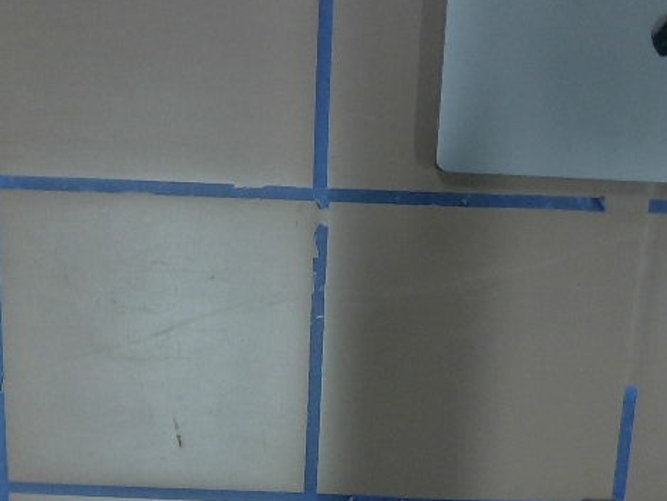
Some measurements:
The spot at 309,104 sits 47.2 centimetres from the camera.
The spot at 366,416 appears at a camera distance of 50.2 centimetres.
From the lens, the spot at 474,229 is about 48.5 centimetres away.
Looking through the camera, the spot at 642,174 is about 47.4 centimetres away.
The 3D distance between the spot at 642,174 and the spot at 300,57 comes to 25.5 centimetres.
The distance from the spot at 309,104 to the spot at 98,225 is 17.6 centimetres.
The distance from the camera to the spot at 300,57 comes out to 46.7 centimetres.
